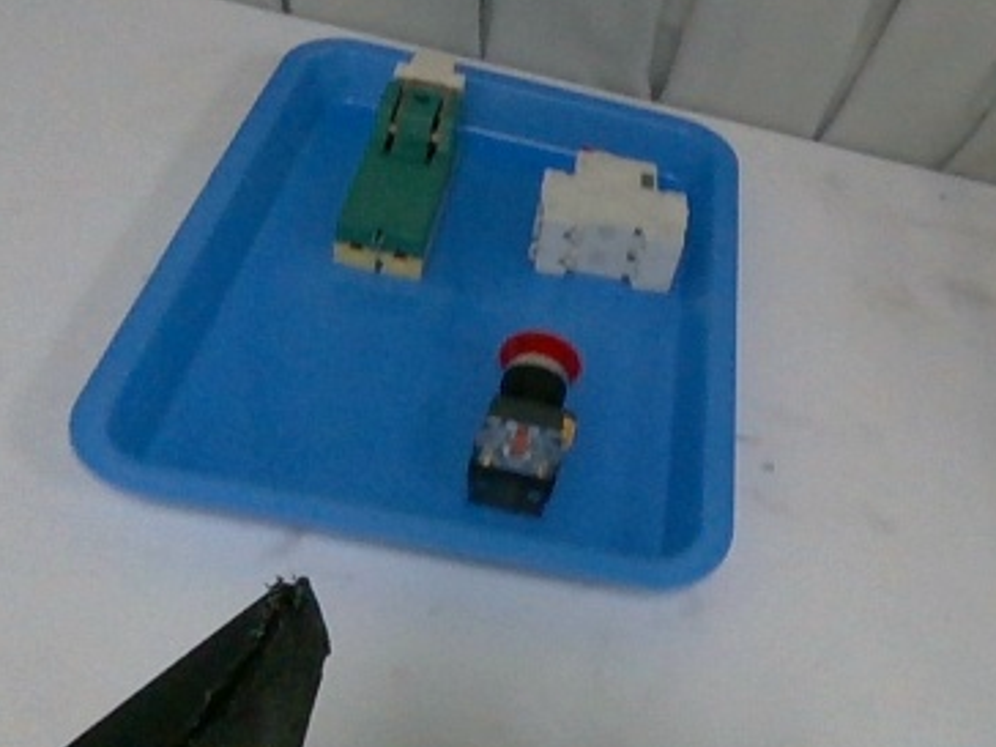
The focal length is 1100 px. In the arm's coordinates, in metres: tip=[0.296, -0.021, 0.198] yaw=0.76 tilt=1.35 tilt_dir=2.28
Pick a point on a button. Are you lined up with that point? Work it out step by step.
Button: pixel (526, 422)
Spot straight below the gripper: below the image
Offset right in the image ≈ -0.002 m
Offset up in the image ≈ 0.258 m
Image right, in the arm's axes = (cos(yaw), sin(yaw)) = (cos(0.76), sin(0.76)) = (0.725, 0.689)
Image up, in the arm's axes = (-sin(yaw), cos(yaw)) = (-0.689, 0.725)
Move = offset right * image right + offset up * image up = -0.002 * (0.725, 0.689) + 0.258 * (-0.689, 0.725) = (-0.179, 0.186) m
Target = tip + move = (0.296, -0.021) + (-0.179, 0.186) = (0.117, 0.165) m
Distance to move = sqrt((-0.179)^2 + 0.186^2) = 0.258 m
Lined up (within 0.02 m)? 0.258 >= 0.02, so no
